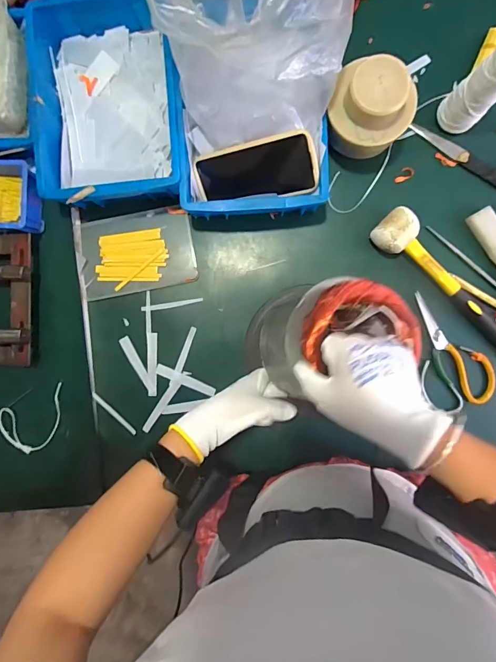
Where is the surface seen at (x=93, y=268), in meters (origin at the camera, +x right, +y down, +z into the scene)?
(-0.244, -0.099, 0.600)

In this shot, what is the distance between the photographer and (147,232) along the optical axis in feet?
1.947

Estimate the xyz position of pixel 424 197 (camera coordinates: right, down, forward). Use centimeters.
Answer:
(26.9, -20.5, 58.2)

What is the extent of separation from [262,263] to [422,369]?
29.0cm

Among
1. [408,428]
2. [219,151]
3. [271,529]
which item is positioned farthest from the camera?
[219,151]

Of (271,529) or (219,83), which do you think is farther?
(219,83)

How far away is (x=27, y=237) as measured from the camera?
568 millimetres

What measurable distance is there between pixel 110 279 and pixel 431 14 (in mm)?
633

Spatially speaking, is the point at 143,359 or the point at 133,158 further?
the point at 143,359

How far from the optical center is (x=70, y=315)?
1.982ft

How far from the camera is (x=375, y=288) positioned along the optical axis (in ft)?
1.378

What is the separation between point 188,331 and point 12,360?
27.2 cm

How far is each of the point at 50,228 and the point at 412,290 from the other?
0.564 m

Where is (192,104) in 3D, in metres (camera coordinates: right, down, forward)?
(-0.071, -0.292, 0.483)

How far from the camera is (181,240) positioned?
23.36 inches

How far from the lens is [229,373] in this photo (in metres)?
0.601

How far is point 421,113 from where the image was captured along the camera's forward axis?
569mm

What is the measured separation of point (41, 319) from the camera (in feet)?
1.995

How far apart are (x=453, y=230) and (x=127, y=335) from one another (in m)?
0.531

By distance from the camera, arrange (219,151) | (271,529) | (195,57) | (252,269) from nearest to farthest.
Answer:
(271,529) → (195,57) → (219,151) → (252,269)

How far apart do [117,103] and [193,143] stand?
133 millimetres

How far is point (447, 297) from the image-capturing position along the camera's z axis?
567 millimetres

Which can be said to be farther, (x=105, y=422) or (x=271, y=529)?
(x=105, y=422)
